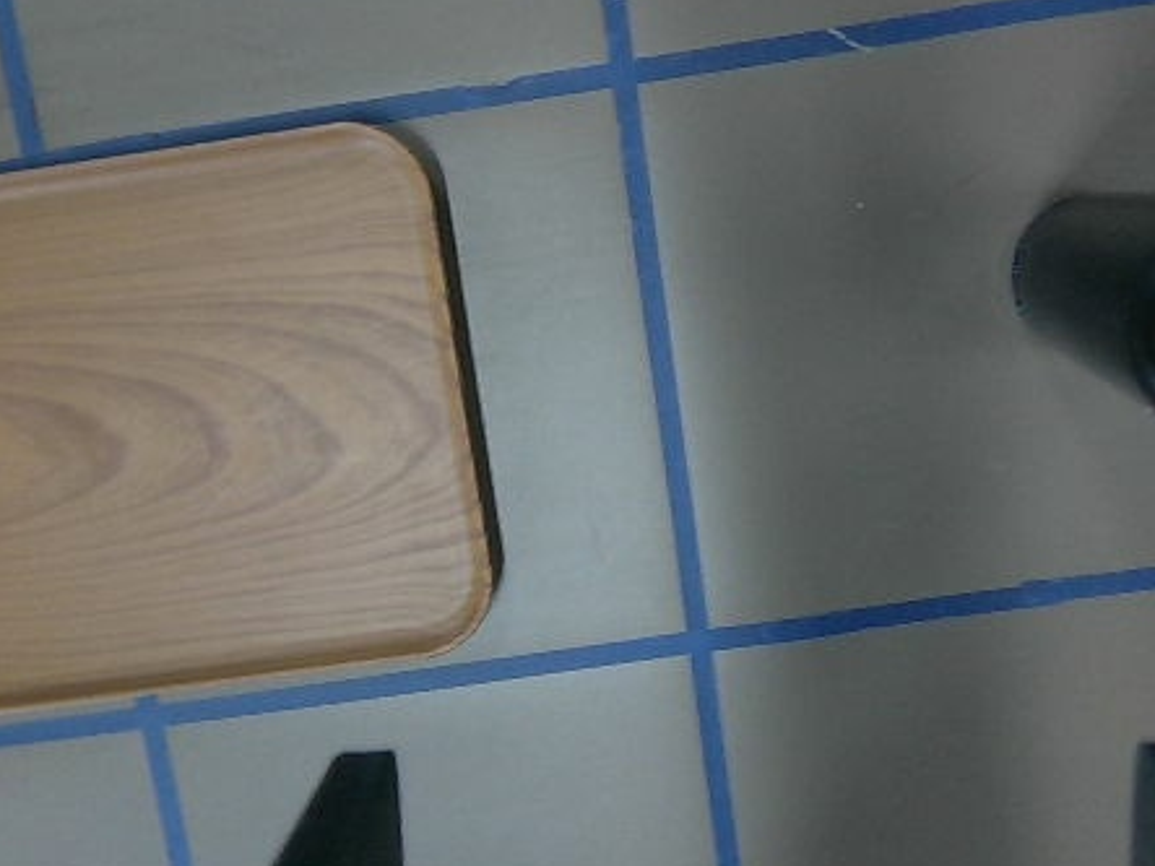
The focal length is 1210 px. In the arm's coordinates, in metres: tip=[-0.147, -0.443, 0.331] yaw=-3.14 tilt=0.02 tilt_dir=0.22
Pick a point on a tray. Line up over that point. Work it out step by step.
Tray: at (152, 443)
Spot straight below the gripper: (716, 385)
Error right in the image ≈ -0.240 m
Error up in the image ≈ -0.021 m
Image right, in the arm's axes = (cos(yaw), sin(yaw)) = (cos(-3.14), sin(-3.14)) = (-1.000, -0.002)
Image up, in the arm's axes = (-sin(yaw), cos(yaw)) = (0.002, -1.000)
Move = error right * image right + error up * image up = -0.240 * (-1.000, -0.002) + (-0.021) * (0.002, -1.000) = (0.240, 0.021) m
Target = tip + move = (-0.147, -0.443) + (0.240, 0.021) = (0.093, -0.422) m
Length of the move = sqrt(0.240^2 + 0.021^2) = 0.241 m
Lined up before the move (within 0.02 m)? 0.241 >= 0.02, so no
